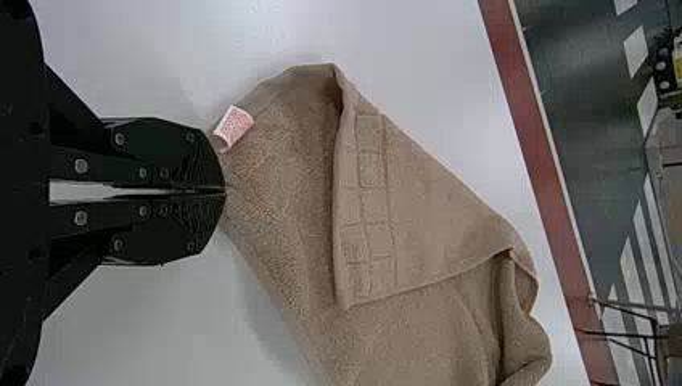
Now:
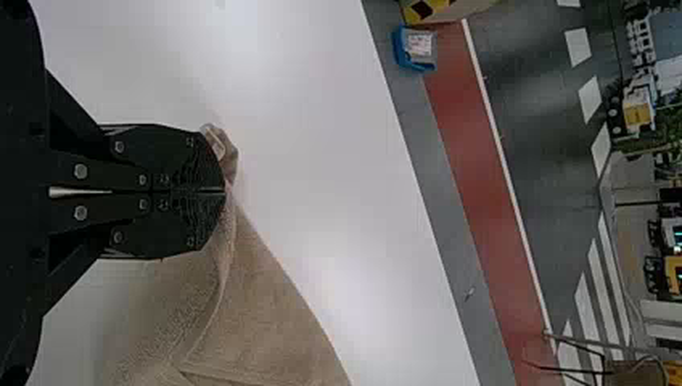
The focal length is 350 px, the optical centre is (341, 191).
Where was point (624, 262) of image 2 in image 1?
[672, 226]
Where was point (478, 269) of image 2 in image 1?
hidden
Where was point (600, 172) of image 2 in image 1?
[646, 131]
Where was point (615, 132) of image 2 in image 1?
[662, 87]
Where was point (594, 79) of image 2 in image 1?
[640, 29]
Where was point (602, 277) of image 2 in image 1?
[647, 240]
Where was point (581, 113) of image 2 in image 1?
[626, 66]
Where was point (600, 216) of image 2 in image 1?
[646, 178]
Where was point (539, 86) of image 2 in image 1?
[581, 37]
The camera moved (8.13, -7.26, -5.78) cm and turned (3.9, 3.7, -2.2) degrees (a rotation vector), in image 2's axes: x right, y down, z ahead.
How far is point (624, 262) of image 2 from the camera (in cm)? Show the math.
Match in image 1: (672, 226)
Lens distortion: small
Without the rotation = (672, 226) rotated by (-3.9, -3.7, 2.2) degrees = (633, 259)
Disparity in x = 633 - 624 = 9 px, too small to triangulate
Depth ≈ 599.9 cm
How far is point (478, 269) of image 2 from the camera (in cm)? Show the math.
Match in image 1: hidden, so can't triangulate
Depth ≈ 237.7 cm
